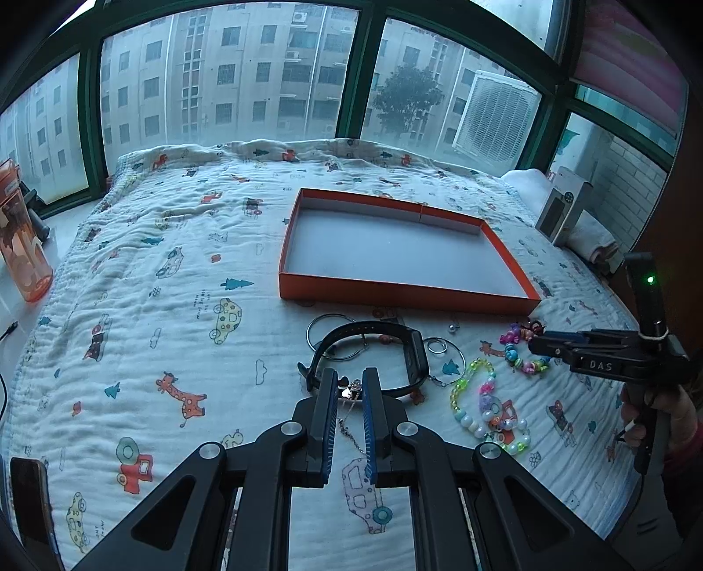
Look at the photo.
Is the point at (326, 236) located more distant from the camera compared to the point at (491, 333)?
Yes.
the point at (434, 106) vs the point at (363, 364), which is further away
The point at (434, 106).
Distance, the point at (363, 364) to the point at (491, 333)?
15.1 cm.
Please compute the straight-line distance between the point at (309, 306) and the point at (434, 106).
62.0 cm.
Which of the point at (407, 470) and the point at (542, 449) is the camera farther from?
The point at (542, 449).
camera to the point at (309, 306) distance pls
24.8 cm.
